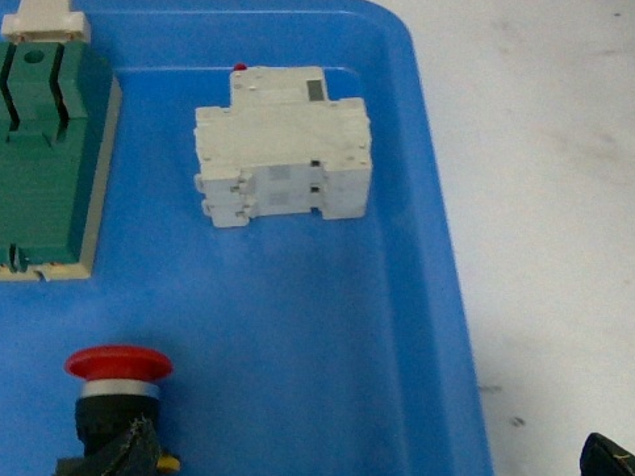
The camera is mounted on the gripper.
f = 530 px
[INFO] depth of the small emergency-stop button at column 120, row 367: 0.184 meters
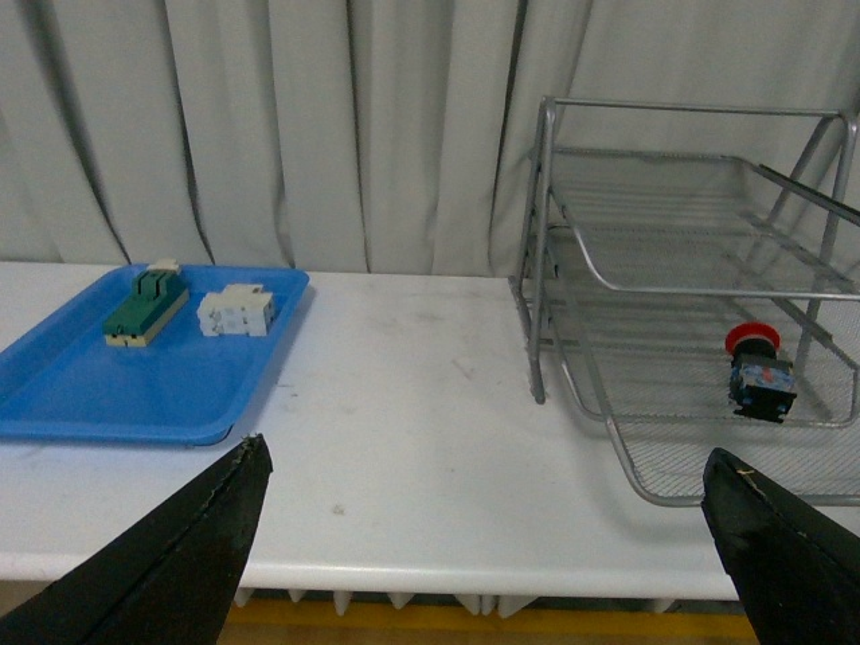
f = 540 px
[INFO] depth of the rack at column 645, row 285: 0.411 meters
